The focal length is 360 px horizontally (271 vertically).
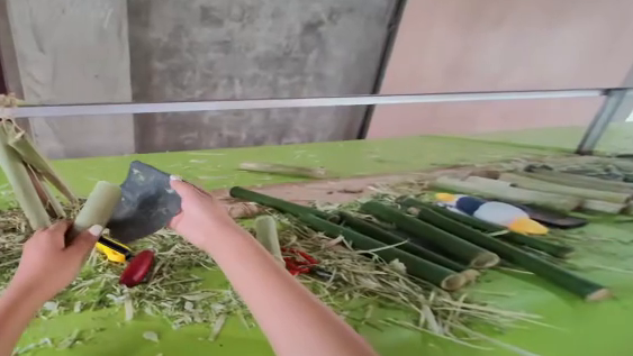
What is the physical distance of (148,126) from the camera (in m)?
2.23

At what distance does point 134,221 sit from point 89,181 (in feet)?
2.11

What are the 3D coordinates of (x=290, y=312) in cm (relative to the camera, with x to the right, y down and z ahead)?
(-1.5, 14.8, 30.7)

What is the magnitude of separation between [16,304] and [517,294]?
22.05 inches

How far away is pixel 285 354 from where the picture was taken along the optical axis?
29.4 cm

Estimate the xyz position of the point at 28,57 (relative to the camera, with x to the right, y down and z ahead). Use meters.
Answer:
(-1.175, -0.746, 1.314)

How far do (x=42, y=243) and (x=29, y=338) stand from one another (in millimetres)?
134

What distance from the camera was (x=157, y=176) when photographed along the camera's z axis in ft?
1.38

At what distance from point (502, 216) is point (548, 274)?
0.664 feet

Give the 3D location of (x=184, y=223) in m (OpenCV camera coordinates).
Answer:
(-0.131, 0.062, 0.374)

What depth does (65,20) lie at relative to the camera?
4.374 feet

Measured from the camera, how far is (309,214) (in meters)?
0.71

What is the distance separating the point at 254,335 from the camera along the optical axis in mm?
345

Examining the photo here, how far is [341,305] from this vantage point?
17.49 inches

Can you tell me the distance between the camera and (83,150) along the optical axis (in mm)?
1670

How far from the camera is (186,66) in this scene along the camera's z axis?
2.29m
